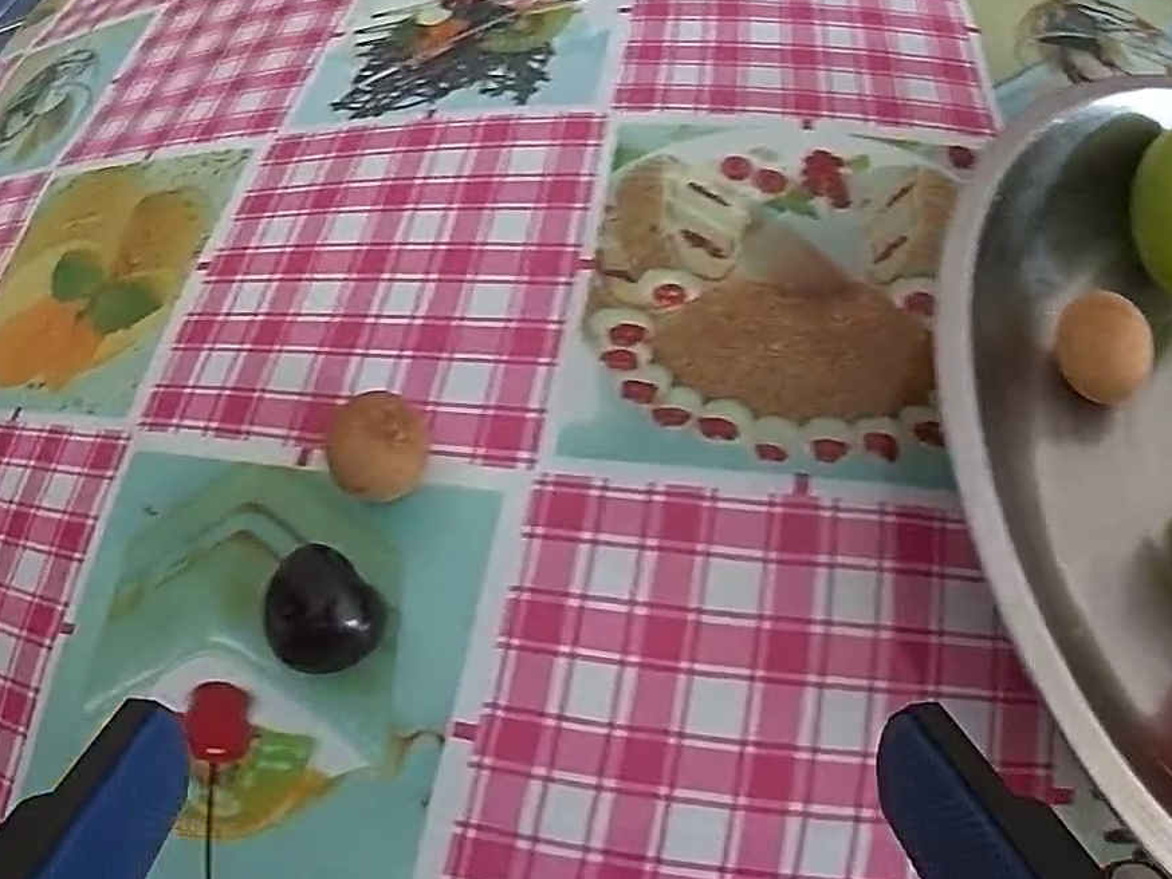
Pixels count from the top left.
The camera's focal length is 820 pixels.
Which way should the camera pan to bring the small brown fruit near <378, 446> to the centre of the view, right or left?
Left.
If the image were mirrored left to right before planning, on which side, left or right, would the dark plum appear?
Right.
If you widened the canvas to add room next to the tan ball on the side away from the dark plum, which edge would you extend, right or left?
Right.
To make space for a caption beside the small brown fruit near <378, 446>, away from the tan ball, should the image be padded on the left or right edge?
Left.
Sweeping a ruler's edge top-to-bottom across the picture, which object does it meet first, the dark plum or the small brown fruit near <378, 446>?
The small brown fruit.
